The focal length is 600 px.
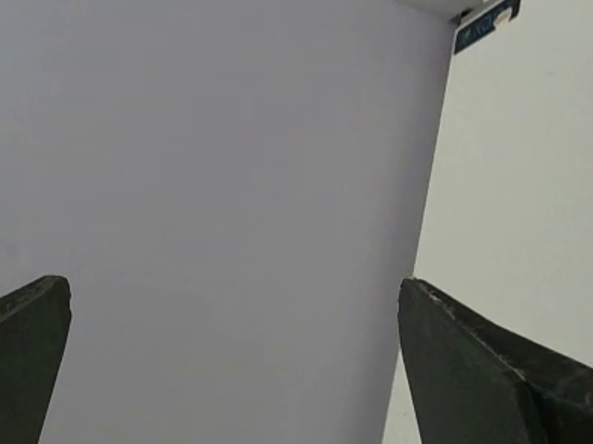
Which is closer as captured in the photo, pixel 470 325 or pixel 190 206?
pixel 470 325

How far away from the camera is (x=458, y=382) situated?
0.106 metres

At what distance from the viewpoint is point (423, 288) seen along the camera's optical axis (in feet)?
0.436

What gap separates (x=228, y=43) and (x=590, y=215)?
1.370ft

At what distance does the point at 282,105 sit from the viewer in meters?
0.693

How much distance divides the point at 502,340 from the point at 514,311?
44.4 centimetres

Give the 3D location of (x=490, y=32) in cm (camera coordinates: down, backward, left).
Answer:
(-21.1, -67.7, -21.5)

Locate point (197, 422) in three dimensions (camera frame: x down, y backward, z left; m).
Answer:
(0.208, -0.612, 0.103)

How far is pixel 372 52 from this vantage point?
2.454 feet

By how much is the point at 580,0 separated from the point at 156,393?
1.805 feet

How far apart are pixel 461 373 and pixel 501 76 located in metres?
0.589

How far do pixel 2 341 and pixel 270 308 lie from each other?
556 mm

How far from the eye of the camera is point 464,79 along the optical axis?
701 mm

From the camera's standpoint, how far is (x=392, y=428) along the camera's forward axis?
0.639 meters

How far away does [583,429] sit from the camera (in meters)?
0.067

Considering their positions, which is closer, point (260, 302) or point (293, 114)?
point (260, 302)

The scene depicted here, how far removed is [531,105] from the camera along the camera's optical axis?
0.576 metres

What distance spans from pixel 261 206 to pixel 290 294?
0.103 meters

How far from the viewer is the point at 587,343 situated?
1.444 feet

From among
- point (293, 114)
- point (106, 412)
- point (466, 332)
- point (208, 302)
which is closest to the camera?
point (466, 332)

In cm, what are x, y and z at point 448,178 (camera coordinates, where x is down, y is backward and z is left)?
(-4.9, -67.2, -16.7)

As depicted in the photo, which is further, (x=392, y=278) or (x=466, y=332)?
(x=392, y=278)

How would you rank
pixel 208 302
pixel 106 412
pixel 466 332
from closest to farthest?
pixel 466 332 → pixel 106 412 → pixel 208 302
